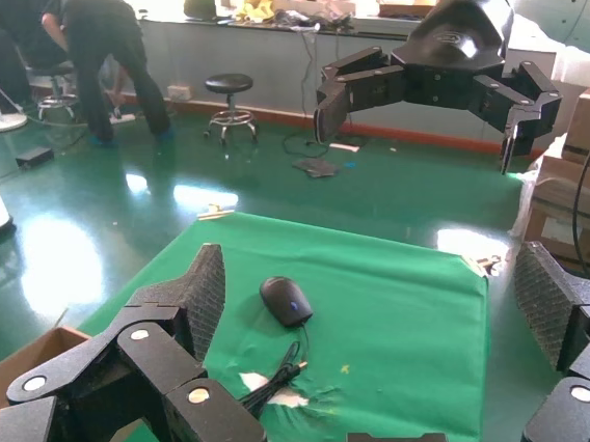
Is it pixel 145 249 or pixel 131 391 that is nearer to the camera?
pixel 131 391

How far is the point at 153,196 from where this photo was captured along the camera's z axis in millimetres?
2757

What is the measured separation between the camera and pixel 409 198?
8.591 ft

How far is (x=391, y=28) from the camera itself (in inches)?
118.28

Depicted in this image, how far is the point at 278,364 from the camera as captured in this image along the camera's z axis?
0.64 metres

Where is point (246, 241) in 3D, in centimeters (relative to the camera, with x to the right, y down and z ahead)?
(-9.1, 4.0, 89.1)

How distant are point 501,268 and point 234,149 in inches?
79.76

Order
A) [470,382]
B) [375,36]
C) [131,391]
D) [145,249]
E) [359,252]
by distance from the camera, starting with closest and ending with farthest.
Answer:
[131,391] < [470,382] < [359,252] < [145,249] < [375,36]

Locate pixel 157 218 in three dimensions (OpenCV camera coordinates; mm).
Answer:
(-742, -12, 2560)

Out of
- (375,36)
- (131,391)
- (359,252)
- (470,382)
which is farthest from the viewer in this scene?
(375,36)

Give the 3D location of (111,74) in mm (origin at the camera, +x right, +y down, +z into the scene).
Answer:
(-1550, -1254, 4064)

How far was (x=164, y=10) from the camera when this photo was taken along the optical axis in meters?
3.84

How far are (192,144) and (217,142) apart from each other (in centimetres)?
17.7

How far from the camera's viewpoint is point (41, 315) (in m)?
1.94

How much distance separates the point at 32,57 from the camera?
12.252 ft

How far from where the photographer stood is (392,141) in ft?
10.99

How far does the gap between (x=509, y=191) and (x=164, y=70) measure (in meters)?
2.94

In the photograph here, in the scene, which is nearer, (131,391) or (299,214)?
(131,391)

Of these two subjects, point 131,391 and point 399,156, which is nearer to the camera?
point 131,391

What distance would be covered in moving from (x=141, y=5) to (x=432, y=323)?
13.221 feet

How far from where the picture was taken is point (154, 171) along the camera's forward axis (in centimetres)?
304.0

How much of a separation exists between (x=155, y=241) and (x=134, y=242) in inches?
3.94

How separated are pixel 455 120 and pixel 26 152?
3.02 m
